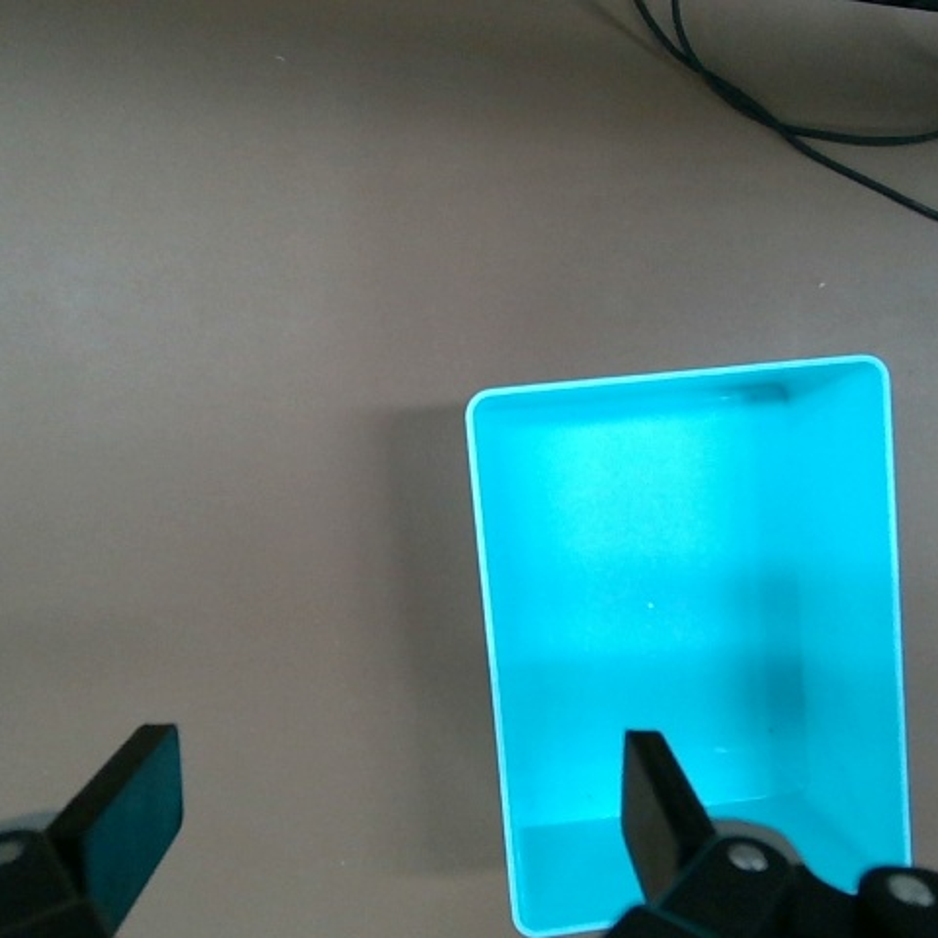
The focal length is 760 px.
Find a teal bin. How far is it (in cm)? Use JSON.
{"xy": [684, 526], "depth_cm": 52.3}
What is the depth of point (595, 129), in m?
0.50
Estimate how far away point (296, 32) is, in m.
0.49
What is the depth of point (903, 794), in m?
0.44
